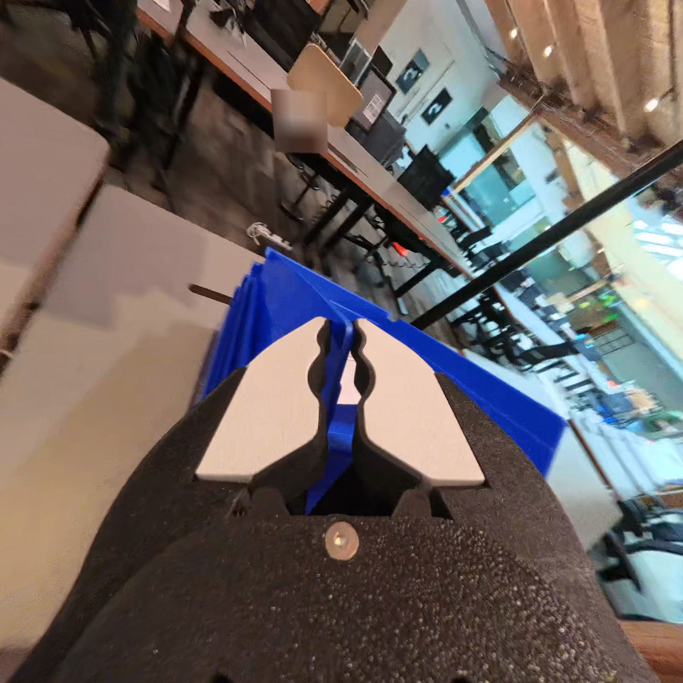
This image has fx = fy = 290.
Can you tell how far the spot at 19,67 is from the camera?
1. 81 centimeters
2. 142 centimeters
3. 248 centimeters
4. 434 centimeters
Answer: 2
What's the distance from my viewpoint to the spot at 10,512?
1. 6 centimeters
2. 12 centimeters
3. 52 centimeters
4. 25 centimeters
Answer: 4
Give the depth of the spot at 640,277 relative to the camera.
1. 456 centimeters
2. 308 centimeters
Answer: 1
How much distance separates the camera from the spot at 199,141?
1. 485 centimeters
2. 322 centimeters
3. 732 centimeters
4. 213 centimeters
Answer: 4
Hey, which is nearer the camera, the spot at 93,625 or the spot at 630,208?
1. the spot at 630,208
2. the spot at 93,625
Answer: 2
